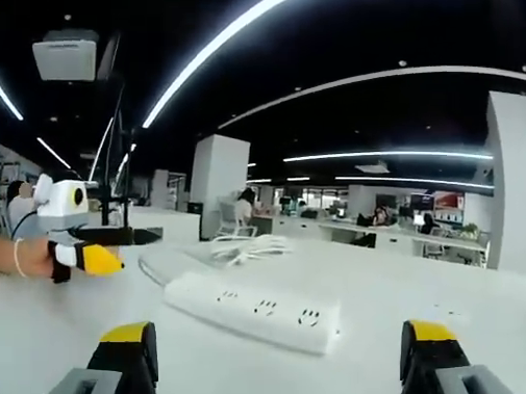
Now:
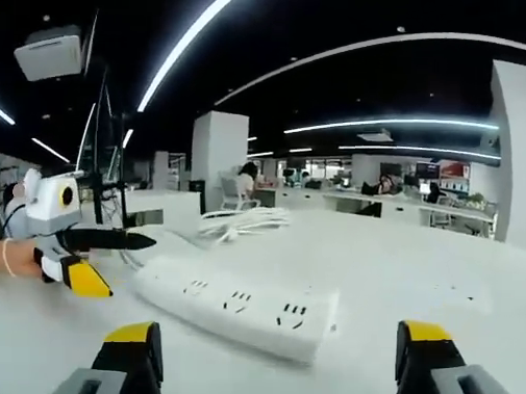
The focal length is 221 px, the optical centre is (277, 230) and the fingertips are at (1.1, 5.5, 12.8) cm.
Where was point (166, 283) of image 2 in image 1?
[195, 294]
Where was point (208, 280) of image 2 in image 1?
[235, 292]
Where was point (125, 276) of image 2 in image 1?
[150, 288]
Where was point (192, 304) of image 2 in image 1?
[220, 309]
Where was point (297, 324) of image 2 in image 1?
[313, 324]
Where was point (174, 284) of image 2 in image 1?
[203, 295]
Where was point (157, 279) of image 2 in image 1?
[188, 291]
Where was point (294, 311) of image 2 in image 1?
[310, 314]
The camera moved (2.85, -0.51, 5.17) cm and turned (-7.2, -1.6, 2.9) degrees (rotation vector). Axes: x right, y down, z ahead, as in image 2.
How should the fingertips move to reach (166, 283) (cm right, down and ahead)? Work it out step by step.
Same point in image 1: (195, 294)
Lens distortion: too large to triangulate
Estimated depth ≈ 19.5 cm
Right of the camera ≈ -11.1 cm
Down from the camera ≈ 5.3 cm
Offset = (right, down, depth) - fingertips = (-11.1, 5.3, 19.5) - (1.1, 5.5, 12.8) = (-12.2, -0.2, 6.7) cm
Between the fingers? no
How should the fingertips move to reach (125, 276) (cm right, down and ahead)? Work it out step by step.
Same point in image 1: (150, 288)
Lens distortion: too large to triangulate
Estimated depth ≈ 25.1 cm
Right of the camera ≈ -21.4 cm
Down from the camera ≈ 6.4 cm
Offset = (right, down, depth) - fingertips = (-21.4, 6.4, 25.1) - (1.1, 5.5, 12.8) = (-22.5, 0.9, 12.3) cm
Between the fingers? no
